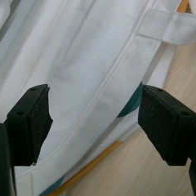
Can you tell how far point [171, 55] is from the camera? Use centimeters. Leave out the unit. 17.2
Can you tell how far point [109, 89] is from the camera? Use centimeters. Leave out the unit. 16.0
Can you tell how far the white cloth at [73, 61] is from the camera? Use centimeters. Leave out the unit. 16.7
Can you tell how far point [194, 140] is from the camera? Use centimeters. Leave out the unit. 7.7
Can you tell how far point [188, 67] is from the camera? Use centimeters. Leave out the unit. 19.4
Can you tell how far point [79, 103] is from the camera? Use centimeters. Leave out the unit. 16.9
